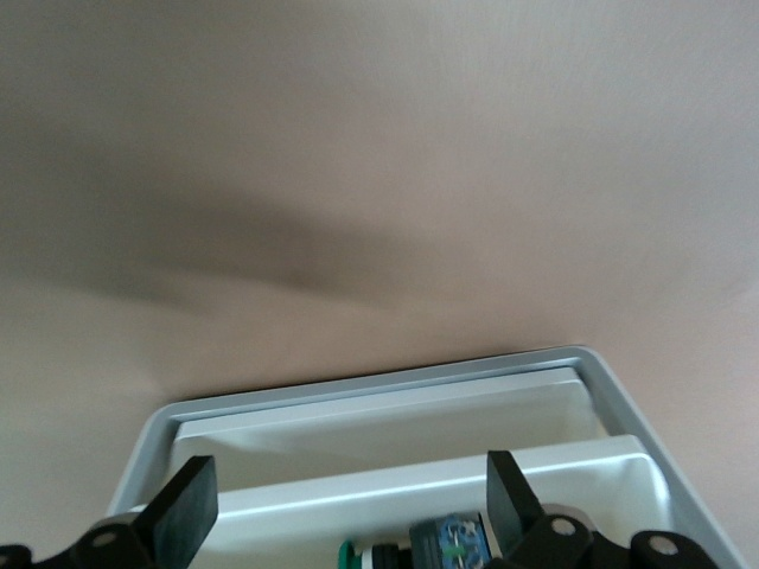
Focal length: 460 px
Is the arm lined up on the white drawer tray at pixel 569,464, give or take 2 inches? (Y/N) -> N
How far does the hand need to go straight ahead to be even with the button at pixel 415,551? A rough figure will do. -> 5 centimetres or so.
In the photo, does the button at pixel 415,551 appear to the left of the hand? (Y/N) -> N
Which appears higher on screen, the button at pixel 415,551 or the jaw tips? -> In the image, the jaw tips appear higher than the button at pixel 415,551.
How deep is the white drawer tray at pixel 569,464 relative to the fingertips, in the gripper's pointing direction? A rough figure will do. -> Estimated 4 centimetres.
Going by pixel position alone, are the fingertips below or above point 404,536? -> The fingertips appear above point 404,536 in the image.
